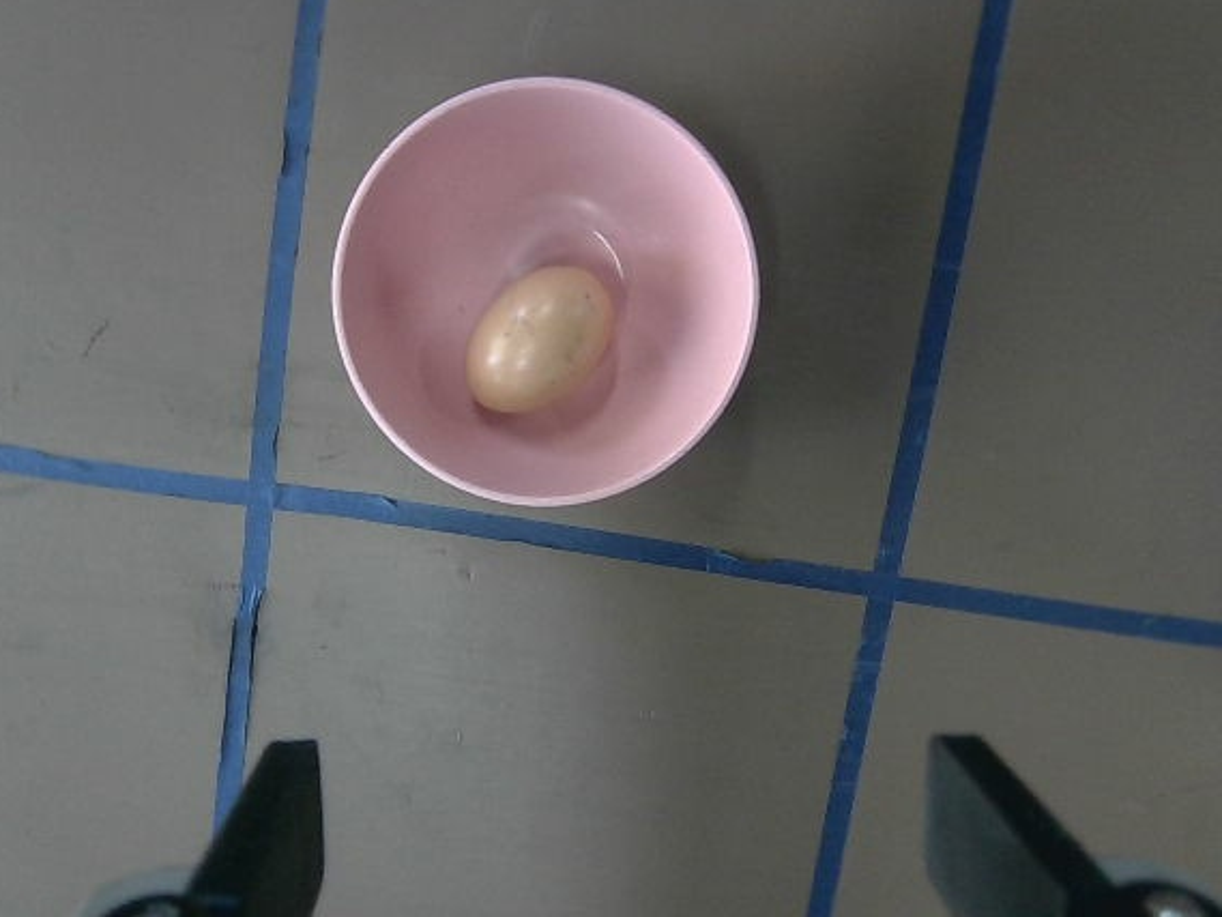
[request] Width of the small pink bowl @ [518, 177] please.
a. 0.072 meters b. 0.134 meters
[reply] b
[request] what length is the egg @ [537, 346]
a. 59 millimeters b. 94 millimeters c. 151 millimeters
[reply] a
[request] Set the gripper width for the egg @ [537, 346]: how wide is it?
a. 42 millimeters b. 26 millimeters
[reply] a
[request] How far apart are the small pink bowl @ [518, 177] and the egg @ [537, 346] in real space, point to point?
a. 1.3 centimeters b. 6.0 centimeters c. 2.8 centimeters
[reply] b
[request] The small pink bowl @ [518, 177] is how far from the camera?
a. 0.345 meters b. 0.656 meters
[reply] a
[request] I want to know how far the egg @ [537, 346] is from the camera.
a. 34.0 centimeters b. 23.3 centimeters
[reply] a
